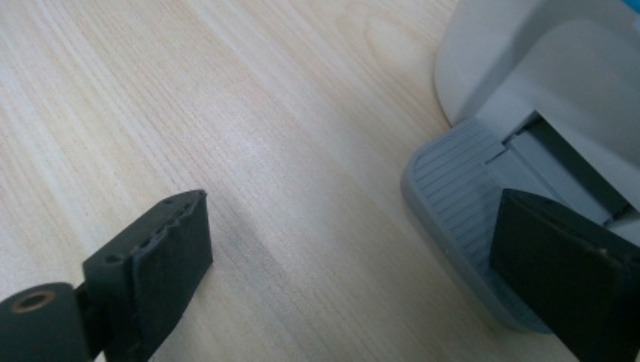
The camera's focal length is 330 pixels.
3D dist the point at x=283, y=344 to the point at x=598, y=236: 8.1cm
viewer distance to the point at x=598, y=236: 6.4cm
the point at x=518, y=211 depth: 7.9cm
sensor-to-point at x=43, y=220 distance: 10.2cm
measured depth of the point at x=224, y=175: 11.6cm
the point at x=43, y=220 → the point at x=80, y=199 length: 1.2cm
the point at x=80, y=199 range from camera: 10.7cm
